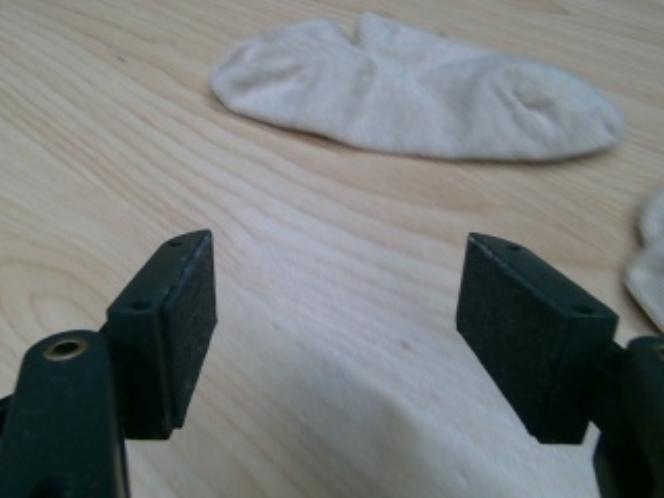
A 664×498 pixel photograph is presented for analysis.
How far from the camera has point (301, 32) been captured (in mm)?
237

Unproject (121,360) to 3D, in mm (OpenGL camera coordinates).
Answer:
(-32, -17, -66)

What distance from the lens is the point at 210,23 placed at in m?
0.240

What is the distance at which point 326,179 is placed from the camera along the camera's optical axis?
7.05 inches

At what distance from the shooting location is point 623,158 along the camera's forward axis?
19.5 cm

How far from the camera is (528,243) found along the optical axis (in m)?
0.167

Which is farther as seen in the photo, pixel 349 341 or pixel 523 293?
pixel 349 341

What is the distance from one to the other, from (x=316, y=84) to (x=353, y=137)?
0.126 ft

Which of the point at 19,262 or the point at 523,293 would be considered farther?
the point at 19,262

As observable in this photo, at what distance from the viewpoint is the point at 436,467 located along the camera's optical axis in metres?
0.123

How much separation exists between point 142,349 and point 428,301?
10.4 cm

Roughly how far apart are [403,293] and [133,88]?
0.158m

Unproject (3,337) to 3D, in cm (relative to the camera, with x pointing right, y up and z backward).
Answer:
(-10.3, -2.8, -13.4)

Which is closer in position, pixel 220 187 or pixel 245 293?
pixel 245 293

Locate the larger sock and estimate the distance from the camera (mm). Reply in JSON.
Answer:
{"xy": [422, 88], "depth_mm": 213}

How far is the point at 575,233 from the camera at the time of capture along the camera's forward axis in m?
0.171

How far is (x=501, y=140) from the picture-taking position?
194 millimetres
